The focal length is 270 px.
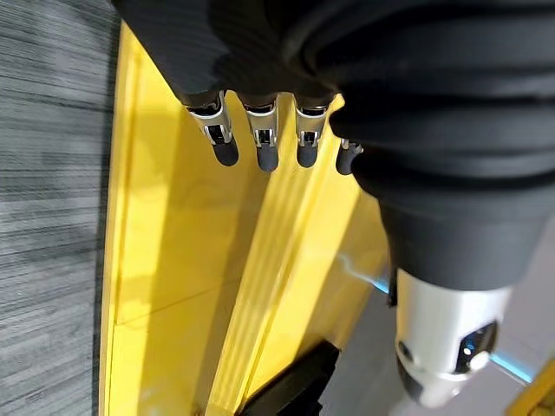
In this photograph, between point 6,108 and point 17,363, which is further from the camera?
point 17,363

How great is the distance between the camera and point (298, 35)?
0.184ft

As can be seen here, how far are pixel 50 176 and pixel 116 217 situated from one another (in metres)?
0.174

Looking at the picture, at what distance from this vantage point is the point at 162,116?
43.2 cm

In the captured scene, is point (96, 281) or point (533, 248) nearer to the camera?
point (533, 248)

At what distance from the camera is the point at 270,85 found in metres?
0.089

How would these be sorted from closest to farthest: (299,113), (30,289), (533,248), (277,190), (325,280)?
(533,248) → (299,113) → (277,190) → (325,280) → (30,289)

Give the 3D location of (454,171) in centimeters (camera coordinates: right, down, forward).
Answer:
(3.0, -0.9, 4.8)

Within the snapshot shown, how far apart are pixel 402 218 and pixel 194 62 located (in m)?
0.073

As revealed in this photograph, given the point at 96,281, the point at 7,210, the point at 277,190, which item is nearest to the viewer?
the point at 277,190

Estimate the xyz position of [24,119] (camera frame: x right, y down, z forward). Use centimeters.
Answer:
(-42.3, -17.2, 44.0)

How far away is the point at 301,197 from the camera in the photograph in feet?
0.740

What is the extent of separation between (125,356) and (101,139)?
0.442m

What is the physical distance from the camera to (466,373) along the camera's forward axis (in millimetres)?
67

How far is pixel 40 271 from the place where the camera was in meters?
0.531

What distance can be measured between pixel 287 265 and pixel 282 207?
0.056 m

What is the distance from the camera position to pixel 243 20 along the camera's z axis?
0.209 feet

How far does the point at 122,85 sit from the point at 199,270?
1.287ft

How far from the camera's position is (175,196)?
0.507 m

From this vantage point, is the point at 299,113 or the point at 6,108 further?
the point at 6,108

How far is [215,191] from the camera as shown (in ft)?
1.885

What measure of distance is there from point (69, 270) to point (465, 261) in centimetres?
71.6

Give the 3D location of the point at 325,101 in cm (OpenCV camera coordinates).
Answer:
(2.0, -5.9, 13.2)
